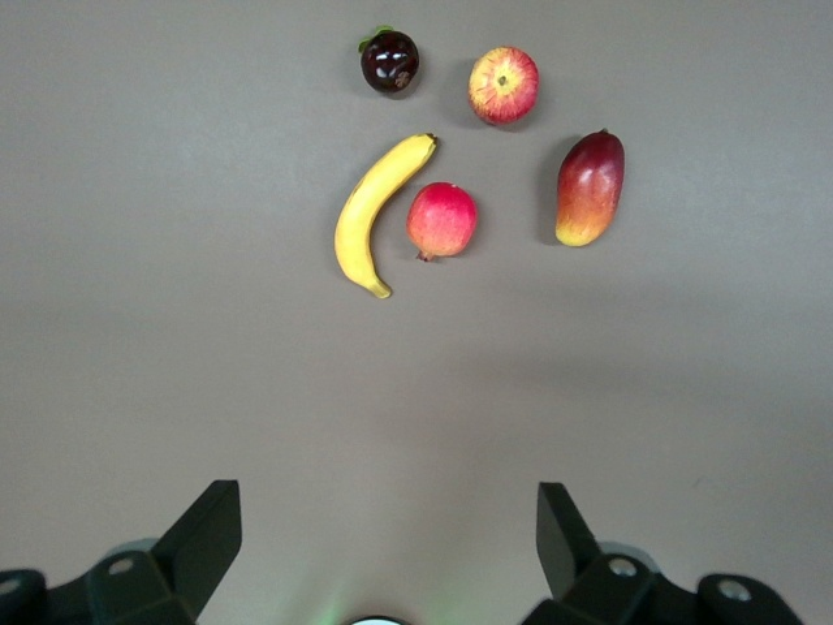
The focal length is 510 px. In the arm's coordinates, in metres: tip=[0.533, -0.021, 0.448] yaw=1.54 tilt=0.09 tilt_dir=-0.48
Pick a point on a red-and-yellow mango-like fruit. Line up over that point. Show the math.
Red-and-yellow mango-like fruit: pixel (591, 175)
Spot straight below the gripper: (427, 306)
Error right in the image ≈ 0.173 m
Error up in the image ≈ 0.144 m
Image right, in the arm's axes = (cos(yaw), sin(yaw)) = (cos(1.54), sin(1.54)) = (0.031, 1.000)
Image up, in the arm's axes = (-sin(yaw), cos(yaw)) = (-1.000, 0.031)
Move = error right × image right + error up × image up = 0.173 × (0.031, 1.000) + 0.144 × (-1.000, 0.031) = (-0.139, 0.177) m
New position = tip + move = (0.533, -0.021) + (-0.139, 0.177) = (0.394, 0.156) m
Length of the move = √((-0.139)² + 0.177²) = 0.225 m
Lined up already (within 0.02 m)? 0.225 ≥ 0.02, so no
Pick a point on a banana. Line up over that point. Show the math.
Banana: pixel (411, 152)
Spot straight below the gripper: (427, 306)
Error right in the image ≈ -0.013 m
Error up in the image ≈ 0.173 m
Image right, in the arm's axes = (cos(yaw), sin(yaw)) = (cos(1.54), sin(1.54)) = (0.031, 1.000)
Image up, in the arm's axes = (-sin(yaw), cos(yaw)) = (-1.000, 0.031)
Move = error right × image right + error up × image up = -0.013 × (0.031, 1.000) + 0.173 × (-1.000, 0.031) = (-0.173, -0.008) m
New position = tip + move = (0.533, -0.021) + (-0.173, -0.008) = (0.360, -0.029) m
Length of the move = √((-0.173)² + (-0.008)²) = 0.173 m
Lined up already (within 0.02 m)? 0.173 ≥ 0.02, so no
